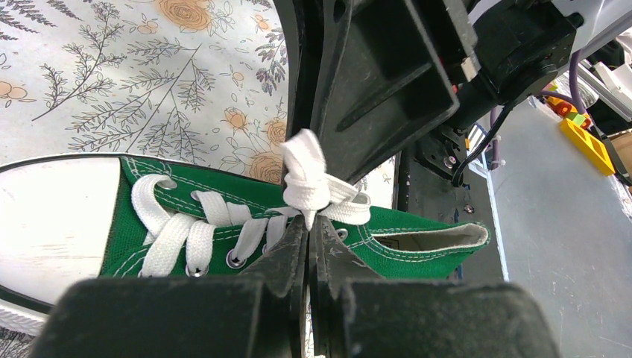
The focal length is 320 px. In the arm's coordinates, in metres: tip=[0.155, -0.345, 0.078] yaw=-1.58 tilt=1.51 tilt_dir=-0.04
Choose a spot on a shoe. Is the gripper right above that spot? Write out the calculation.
Shoe: at (103, 212)
Going straight down, the gripper lands at: (312, 222)
Gap right in the picture: about -0.085 m
Gap up in the picture: about -0.006 m, ignoring height (the point only appears above the landing spot because of the viewpoint)
Picture right, in the arm's axes = (cos(yaw), sin(yaw)) = (cos(-1.58), sin(-1.58)) = (-0.009, -1.000)
Picture up, in the arm's axes = (-sin(yaw), cos(yaw)) = (1.000, -0.009)
Move = gap right * picture right + gap up * picture up = -0.085 * (-0.009, -1.000) + (-0.006) * (1.000, -0.009) = (-0.005, 0.085) m
Goal = tip + move = (0.155, -0.345) + (-0.005, 0.085) = (0.150, -0.260) m
Distance to move = sqrt((-0.005)^2 + 0.085^2) = 0.085 m
Lined up (within 0.02 m)? 0.085 >= 0.02, so no
